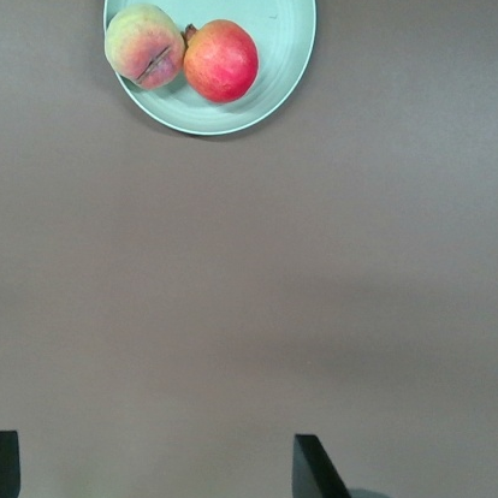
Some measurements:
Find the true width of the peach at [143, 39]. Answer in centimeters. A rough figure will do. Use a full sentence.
The peach at [143, 39] measures 8 cm across.
